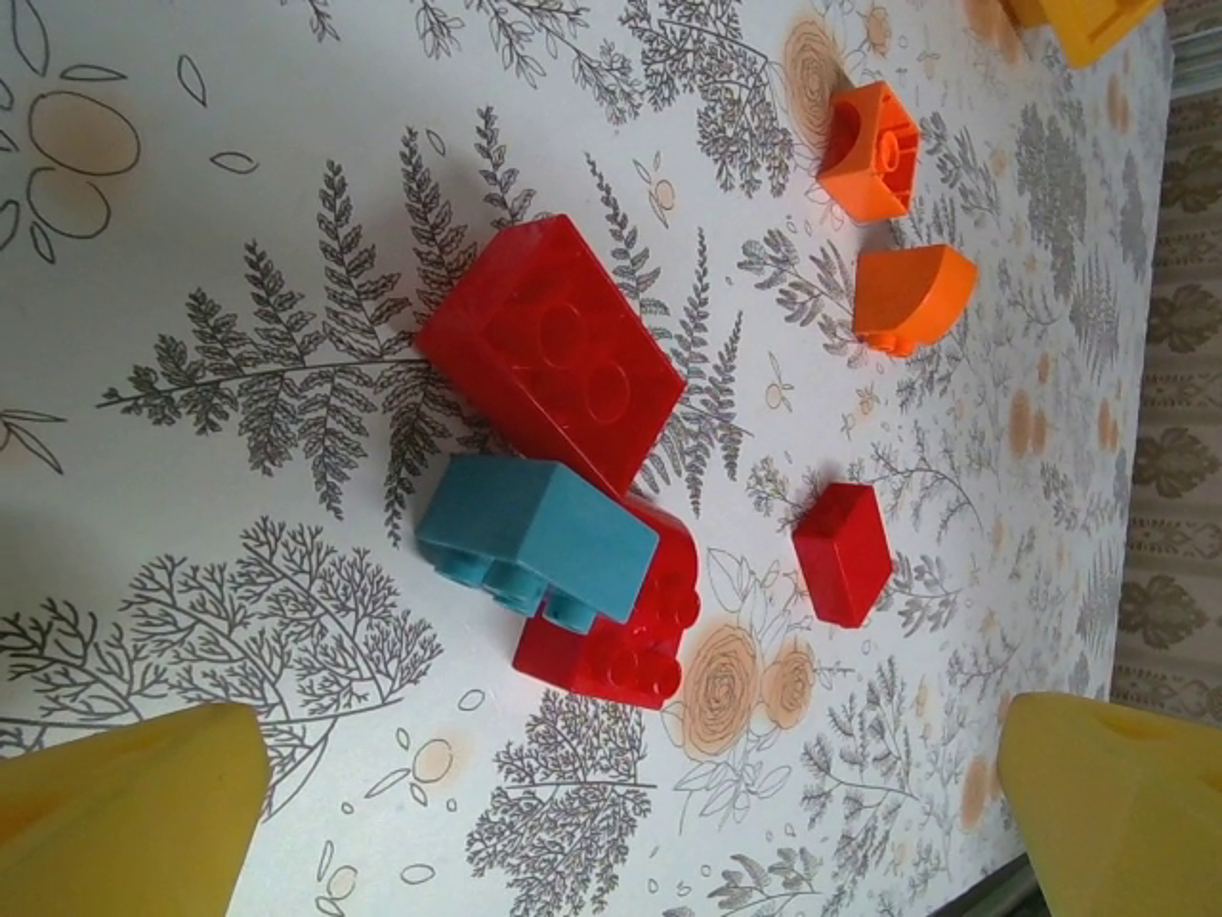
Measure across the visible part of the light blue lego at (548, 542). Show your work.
Actual size ≈ 4.3 cm
Edges: (440, 489), (640, 587)
Size in the image = √((640 − 440)² + (587 − 489)²) = 223 px
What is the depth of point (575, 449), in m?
0.141
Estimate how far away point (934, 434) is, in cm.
32.8
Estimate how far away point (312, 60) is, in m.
0.125
